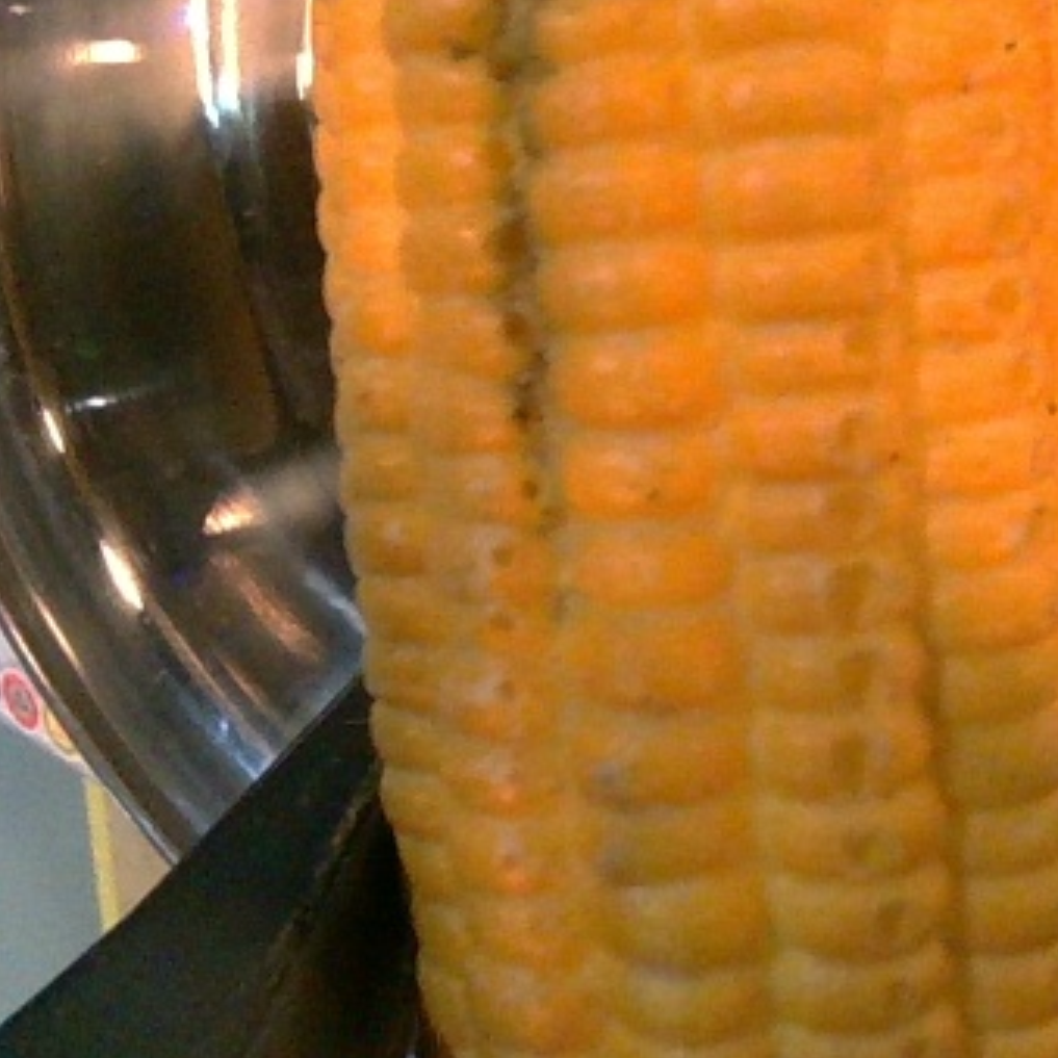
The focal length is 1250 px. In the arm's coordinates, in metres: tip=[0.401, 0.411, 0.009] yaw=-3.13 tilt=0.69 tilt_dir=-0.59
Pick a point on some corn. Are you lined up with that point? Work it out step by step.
Corn: at (734, 397)
Going straight down, the gripper lands at: (738, 655)
Error right in the image ≈ 0.016 m
Error up in the image ≈ 0.028 m
Image right, in the arm's axes = (cos(yaw), sin(yaw)) = (cos(-3.13), sin(-3.13)) = (-1.000, -0.012)
Image up, in the arm's axes = (-sin(yaw), cos(yaw)) = (0.012, -1.000)
Move = error right × image right + error up × image up = 0.016 × (-1.000, -0.012) + 0.028 × (0.012, -1.000) = (-0.016, -0.028) m
New position = tip + move = (0.401, 0.411) + (-0.016, -0.028) = (0.385, 0.383) m
Distance to move = √((-0.016)² + (-0.028)²) = 0.032 m
Lined up (within 0.02 m)? 0.032 ≥ 0.02, so no
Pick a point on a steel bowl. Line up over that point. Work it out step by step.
Steel bowl: at (51, 238)
Going straight down, the gripper lands at: (738, 655)
Error right in the image ≈ -0.151 m
Error up in the image ≈ 0.027 m
Image right, in the arm's axes = (cos(yaw), sin(yaw)) = (cos(-3.13), sin(-3.13)) = (-1.000, -0.012)
Image up, in the arm's axes = (-sin(yaw), cos(yaw)) = (0.012, -1.000)
Move = error right × image right + error up × image up = -0.151 × (-1.000, -0.012) + 0.027 × (0.012, -1.000) = (0.151, -0.025) m
New position = tip + move = (0.401, 0.411) + (0.151, -0.025) = (0.552, 0.386) m
Distance to move = √(0.151² + (-0.025)²) = 0.153 m
Lined up to begin with (within 0.02 m)? 0.153 ≥ 0.02, so no
